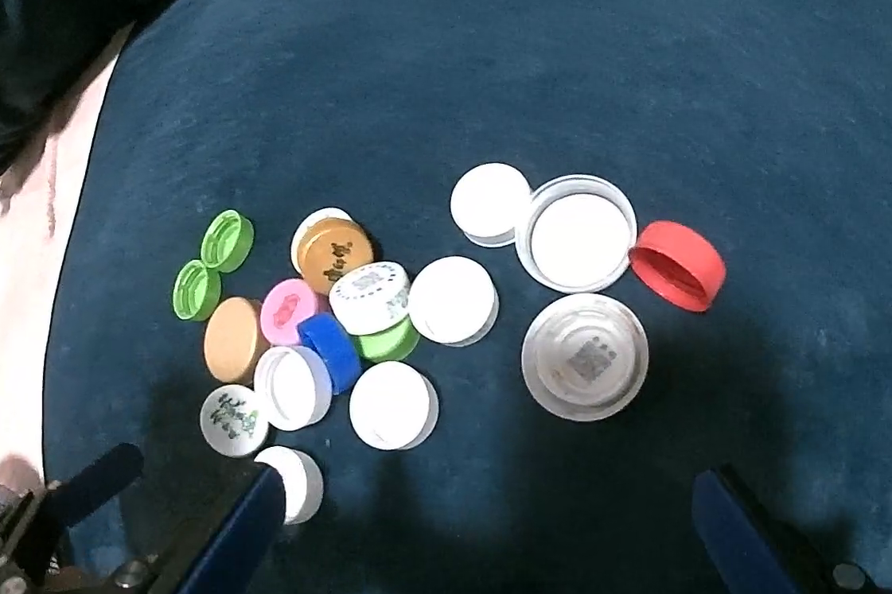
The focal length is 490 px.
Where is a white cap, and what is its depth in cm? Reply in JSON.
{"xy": [394, 407], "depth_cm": 16.3}
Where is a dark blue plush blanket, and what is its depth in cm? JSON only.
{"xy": [840, 87], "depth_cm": 14.2}
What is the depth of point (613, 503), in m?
0.143
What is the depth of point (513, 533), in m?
0.151
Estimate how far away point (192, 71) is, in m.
0.280
